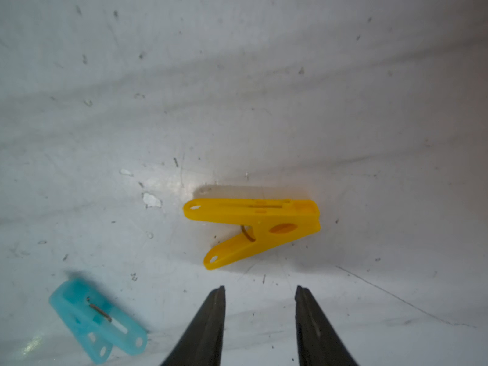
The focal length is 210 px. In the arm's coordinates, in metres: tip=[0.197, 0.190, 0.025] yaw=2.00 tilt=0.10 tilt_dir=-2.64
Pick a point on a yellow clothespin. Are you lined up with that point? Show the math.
Yellow clothespin: at (253, 227)
Going straight down, the gripper lands at: (262, 273)
Gap right in the image ≈ -0.003 m
Gap up in the image ≈ 0.033 m
Image right, in the arm's axes = (cos(yaw), sin(yaw)) = (cos(2.00), sin(2.00)) = (-0.416, 0.909)
Image up, in the arm's axes = (-sin(yaw), cos(yaw)) = (-0.909, -0.416)
Move = gap right × image right + gap up × image up = -0.003 × (-0.416, 0.909) + 0.033 × (-0.909, -0.416) = (-0.029, -0.016) m
Target = tip + move = (0.197, 0.190) + (-0.029, -0.016) = (0.168, 0.174) m
Length of the move = √((-0.029)² + (-0.016)²) = 0.033 m
Lined up (within 0.02 m)? 0.033 ≥ 0.02, so no
